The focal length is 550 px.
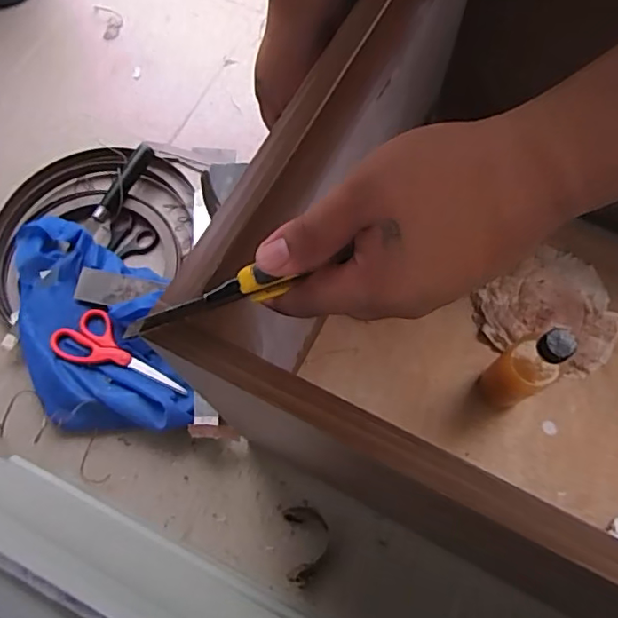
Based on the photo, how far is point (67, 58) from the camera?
2.894 ft

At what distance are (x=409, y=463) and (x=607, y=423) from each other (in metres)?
0.53

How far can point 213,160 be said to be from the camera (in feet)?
2.69

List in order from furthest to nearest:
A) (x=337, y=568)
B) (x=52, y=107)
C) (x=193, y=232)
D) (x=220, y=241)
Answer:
(x=52, y=107) → (x=193, y=232) → (x=337, y=568) → (x=220, y=241)

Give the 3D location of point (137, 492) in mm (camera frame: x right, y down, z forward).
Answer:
(-204, 218, 658)

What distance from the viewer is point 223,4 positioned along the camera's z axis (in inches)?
35.91

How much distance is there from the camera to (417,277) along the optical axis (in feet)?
0.76

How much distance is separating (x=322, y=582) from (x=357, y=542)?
0.06 metres

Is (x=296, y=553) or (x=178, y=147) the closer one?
(x=296, y=553)

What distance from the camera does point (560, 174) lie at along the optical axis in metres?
0.21

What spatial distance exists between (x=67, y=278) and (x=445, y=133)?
613 millimetres

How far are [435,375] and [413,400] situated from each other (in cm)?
4.4

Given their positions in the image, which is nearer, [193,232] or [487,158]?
[487,158]

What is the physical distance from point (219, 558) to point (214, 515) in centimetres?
4.6

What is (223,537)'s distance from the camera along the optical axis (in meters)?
0.64

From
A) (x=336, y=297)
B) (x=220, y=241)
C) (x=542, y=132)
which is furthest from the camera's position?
(x=220, y=241)

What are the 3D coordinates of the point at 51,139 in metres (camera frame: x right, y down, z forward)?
(-0.382, -0.252, 0.823)

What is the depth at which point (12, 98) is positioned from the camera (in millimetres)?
864

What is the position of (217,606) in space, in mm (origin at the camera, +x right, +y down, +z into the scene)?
(-82, 269, 499)

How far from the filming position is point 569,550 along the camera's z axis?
9.56 inches

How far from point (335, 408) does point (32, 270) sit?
1.944 ft

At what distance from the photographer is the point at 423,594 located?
0.62 m

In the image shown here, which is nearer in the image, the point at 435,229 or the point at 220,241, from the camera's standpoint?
the point at 435,229
